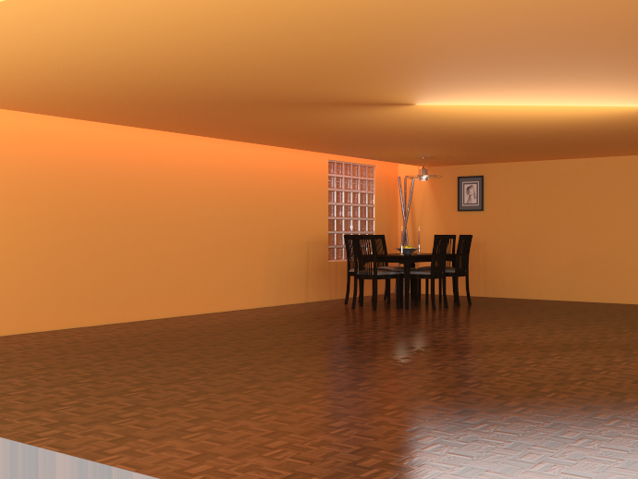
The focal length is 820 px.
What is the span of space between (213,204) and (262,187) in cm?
81

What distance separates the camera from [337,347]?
5832 millimetres

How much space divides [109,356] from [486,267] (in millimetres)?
6339

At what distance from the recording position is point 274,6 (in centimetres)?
328

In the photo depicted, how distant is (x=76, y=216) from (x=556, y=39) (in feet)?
14.8

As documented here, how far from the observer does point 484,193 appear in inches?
418

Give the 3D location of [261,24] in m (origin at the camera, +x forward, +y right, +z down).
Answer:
(3.56, -0.25, -0.94)

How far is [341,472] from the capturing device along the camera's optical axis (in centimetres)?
275

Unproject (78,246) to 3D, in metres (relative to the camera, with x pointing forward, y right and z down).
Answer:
(6.99, -2.07, 0.06)

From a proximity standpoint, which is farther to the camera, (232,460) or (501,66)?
(501,66)

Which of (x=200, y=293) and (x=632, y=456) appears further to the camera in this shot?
(x=200, y=293)

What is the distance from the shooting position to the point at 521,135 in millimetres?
7590

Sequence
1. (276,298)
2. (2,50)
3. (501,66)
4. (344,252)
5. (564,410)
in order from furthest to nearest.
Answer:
(344,252), (276,298), (501,66), (2,50), (564,410)

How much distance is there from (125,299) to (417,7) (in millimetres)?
4867

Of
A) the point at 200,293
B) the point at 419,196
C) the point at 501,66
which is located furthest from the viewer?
the point at 419,196

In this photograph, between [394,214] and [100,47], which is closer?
[100,47]

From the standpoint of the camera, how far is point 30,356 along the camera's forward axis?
5.33 m

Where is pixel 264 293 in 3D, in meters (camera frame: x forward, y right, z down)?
(9.03, -0.60, 0.60)

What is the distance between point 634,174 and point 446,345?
474 centimetres

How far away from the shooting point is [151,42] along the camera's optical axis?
388cm

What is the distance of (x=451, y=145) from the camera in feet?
27.7

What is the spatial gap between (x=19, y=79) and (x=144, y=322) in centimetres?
314

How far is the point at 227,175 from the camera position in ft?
28.0
